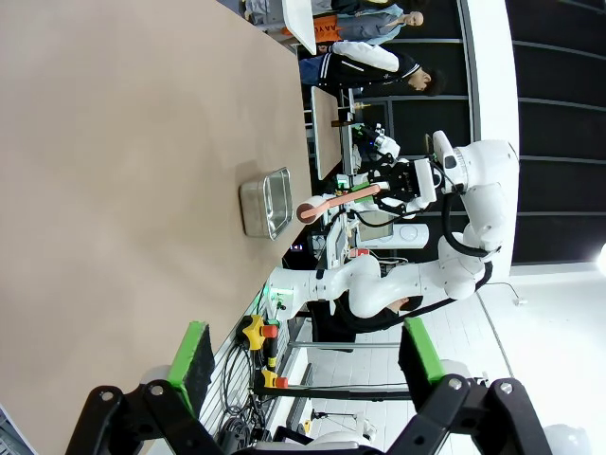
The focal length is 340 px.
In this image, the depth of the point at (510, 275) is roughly 13.4 ft.
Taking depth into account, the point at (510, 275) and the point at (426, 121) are 7.8 ft apart.
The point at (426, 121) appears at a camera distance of 13.6 ft.
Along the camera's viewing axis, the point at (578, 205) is 11.8 ft out.
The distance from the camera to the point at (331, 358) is 10.7 ft.
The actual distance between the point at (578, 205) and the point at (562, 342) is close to 6.7 ft.
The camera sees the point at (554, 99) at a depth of 10.7 ft.
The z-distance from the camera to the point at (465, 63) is 12.1 ft.
